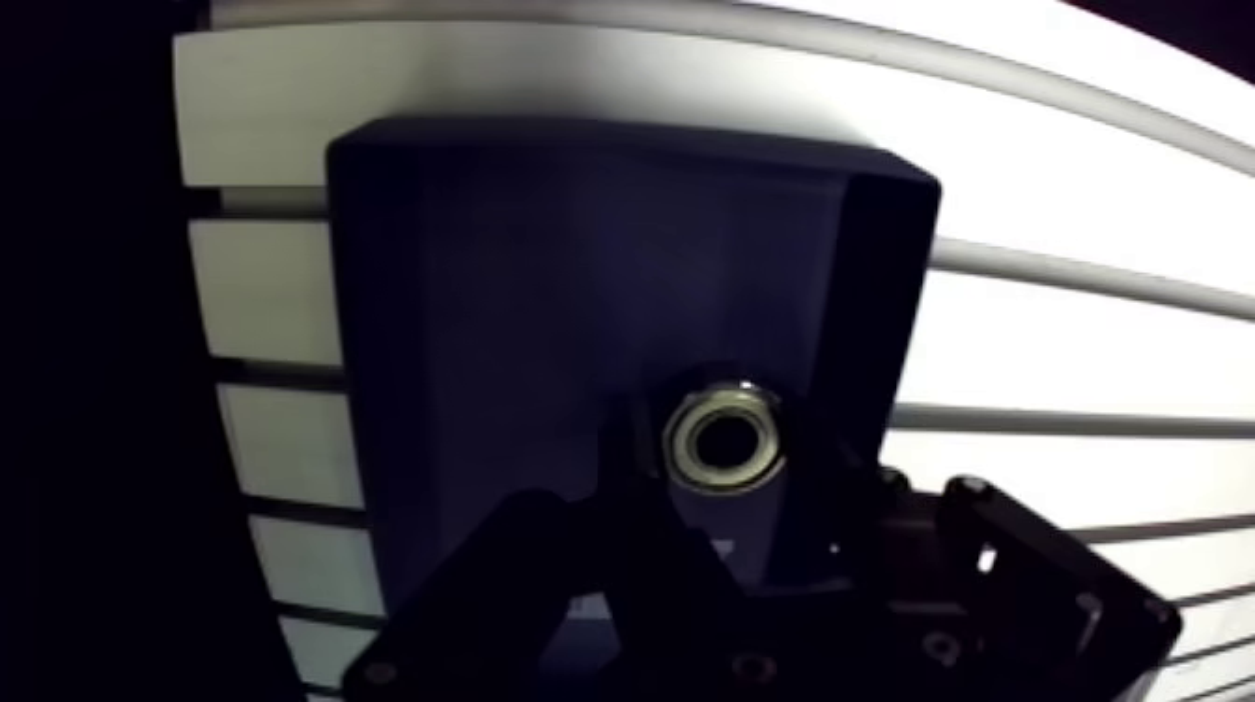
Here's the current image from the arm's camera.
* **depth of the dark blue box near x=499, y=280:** 17.0 cm
